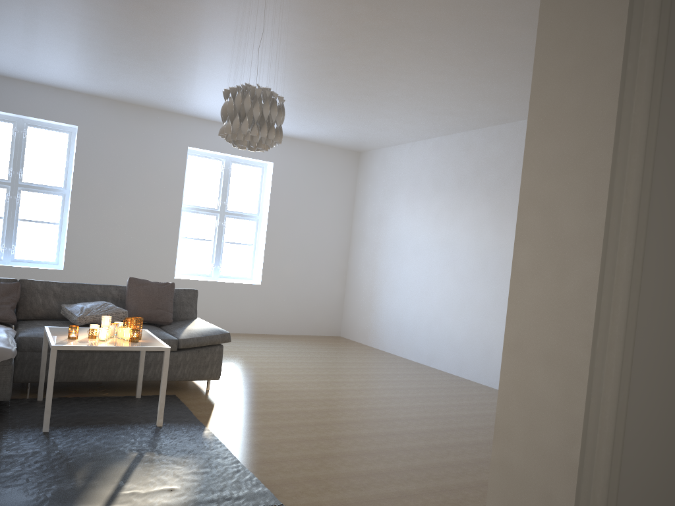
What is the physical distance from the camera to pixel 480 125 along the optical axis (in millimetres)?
6426

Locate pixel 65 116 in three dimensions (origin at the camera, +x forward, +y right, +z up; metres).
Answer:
(6.82, -3.17, 1.70)

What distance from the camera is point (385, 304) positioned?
7883mm

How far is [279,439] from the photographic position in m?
3.68

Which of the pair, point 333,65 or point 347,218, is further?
point 347,218

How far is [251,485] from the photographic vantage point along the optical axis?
2.89 m

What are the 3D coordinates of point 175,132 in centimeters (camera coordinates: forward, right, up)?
(745, -207, 165)

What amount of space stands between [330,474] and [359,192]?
19.6ft

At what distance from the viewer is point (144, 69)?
5.64 meters

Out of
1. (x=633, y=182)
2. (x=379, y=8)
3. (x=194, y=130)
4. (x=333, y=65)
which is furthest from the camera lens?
(x=194, y=130)

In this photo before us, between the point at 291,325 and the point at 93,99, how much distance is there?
3905 millimetres

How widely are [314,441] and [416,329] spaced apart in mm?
3718

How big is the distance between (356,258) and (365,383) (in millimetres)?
3224

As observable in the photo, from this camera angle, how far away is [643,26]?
724 mm

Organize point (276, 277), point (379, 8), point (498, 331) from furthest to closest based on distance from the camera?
point (276, 277) > point (498, 331) > point (379, 8)

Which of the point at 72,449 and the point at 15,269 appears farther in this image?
the point at 15,269

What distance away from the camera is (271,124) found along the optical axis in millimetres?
3348

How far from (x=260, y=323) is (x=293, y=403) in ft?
12.1

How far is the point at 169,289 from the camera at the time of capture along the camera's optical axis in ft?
16.9

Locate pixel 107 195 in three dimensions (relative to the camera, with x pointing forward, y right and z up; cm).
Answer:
(710, -280, 81)

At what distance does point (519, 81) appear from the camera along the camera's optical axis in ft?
15.9

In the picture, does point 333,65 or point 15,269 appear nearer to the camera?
point 333,65

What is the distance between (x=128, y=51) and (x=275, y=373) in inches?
127
